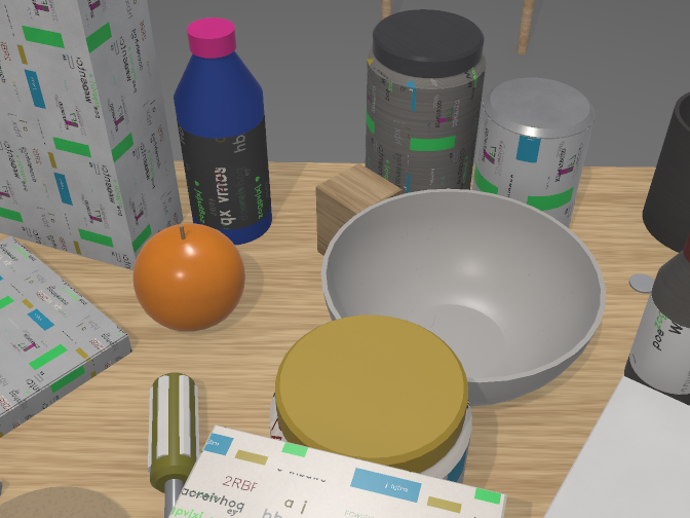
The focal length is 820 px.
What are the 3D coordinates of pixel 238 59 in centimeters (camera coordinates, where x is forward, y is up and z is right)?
(53.4, 13.0, -6.9)

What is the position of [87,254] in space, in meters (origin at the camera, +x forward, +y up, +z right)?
(0.586, 0.003, -0.183)

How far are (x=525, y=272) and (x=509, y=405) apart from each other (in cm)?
9.7

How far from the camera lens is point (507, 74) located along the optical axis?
7.055 feet

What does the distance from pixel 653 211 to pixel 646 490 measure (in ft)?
0.82

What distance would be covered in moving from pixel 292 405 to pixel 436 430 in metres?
0.06

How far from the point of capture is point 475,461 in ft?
1.51

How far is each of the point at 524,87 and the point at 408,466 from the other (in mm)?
337

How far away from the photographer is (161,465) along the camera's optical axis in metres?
0.43

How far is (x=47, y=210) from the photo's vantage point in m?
0.57

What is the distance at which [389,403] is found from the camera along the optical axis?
312 millimetres

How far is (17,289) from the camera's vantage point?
542mm

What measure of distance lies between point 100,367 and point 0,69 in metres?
0.19

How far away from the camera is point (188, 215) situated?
2.056 feet

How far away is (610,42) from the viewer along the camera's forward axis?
2290 mm

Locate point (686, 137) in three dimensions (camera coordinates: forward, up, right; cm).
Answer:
(54.9, 8.3, 23.2)

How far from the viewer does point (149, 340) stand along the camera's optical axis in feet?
1.74
